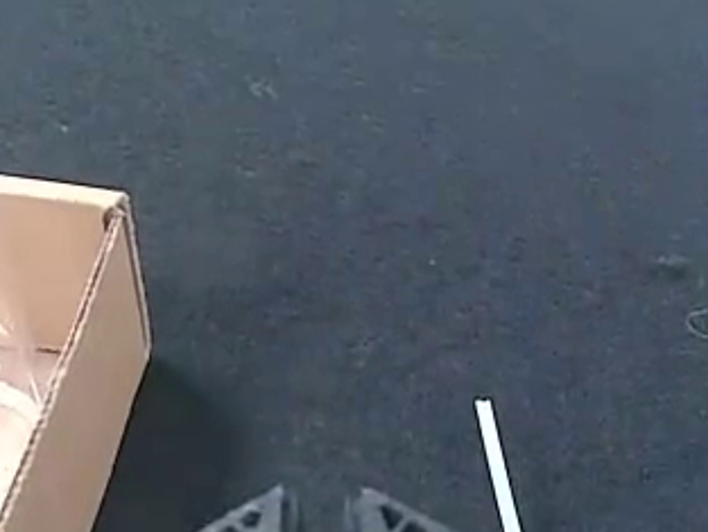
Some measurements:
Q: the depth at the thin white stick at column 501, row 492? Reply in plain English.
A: The camera sees the thin white stick at column 501, row 492 at a depth of 24.5 centimeters.
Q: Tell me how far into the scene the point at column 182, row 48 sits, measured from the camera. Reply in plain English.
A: The point at column 182, row 48 is at a depth of 35.9 centimeters.
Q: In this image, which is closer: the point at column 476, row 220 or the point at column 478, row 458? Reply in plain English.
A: The nearer to the camera, of the point at column 476, row 220 and the point at column 478, row 458, is the point at column 478, row 458.
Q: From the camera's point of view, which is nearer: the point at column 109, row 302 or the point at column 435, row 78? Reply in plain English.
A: Between the point at column 109, row 302 and the point at column 435, row 78, the one that comes first in depth is the point at column 109, row 302.
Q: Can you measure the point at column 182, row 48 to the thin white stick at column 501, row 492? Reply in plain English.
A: The direct distance between the point at column 182, row 48 and the thin white stick at column 501, row 492 works out to 19.6 centimeters.
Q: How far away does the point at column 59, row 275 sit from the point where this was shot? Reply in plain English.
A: Along the camera's viewing axis, the point at column 59, row 275 is 24.6 centimeters out.
